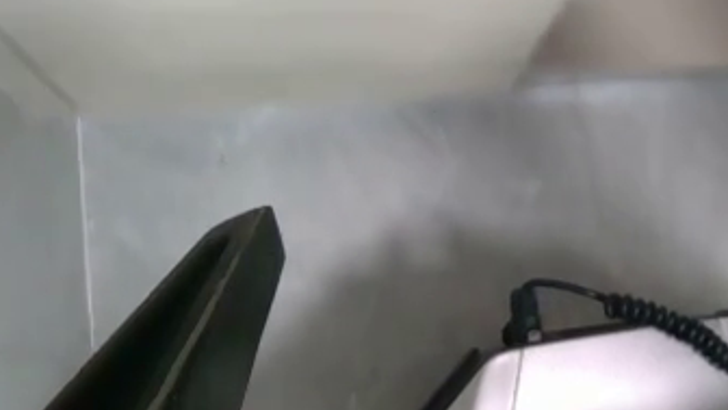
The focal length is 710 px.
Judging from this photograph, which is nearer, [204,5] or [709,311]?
[204,5]

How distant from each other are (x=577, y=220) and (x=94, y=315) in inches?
20.69

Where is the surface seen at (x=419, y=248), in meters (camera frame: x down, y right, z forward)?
(0.050, 0.061, 0.788)

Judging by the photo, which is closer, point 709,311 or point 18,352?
point 18,352

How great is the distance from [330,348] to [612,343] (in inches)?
12.61

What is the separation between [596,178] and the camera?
82.0 cm

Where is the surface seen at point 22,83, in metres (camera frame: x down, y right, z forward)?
(-0.089, -0.252, 0.588)

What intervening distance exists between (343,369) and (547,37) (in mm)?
396

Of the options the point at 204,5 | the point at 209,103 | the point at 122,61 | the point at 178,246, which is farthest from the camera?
the point at 178,246

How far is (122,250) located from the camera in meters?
0.762

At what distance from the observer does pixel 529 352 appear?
55.0 centimetres

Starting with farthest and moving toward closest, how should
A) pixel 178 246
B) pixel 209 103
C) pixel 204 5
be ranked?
pixel 178 246, pixel 209 103, pixel 204 5

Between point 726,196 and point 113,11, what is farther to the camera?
point 726,196

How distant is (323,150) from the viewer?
31.57 inches

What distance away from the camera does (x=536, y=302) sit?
23.00 inches

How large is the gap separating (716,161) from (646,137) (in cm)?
9.8

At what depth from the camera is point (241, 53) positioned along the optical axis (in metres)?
0.573

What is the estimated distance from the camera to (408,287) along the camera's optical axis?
2.552ft

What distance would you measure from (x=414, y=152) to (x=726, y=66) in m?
0.352

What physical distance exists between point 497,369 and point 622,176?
38.1cm

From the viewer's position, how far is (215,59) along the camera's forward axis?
582 millimetres

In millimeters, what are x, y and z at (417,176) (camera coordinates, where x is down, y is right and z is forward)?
(-30, 60, 805)

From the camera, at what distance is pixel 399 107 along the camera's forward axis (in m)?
0.819
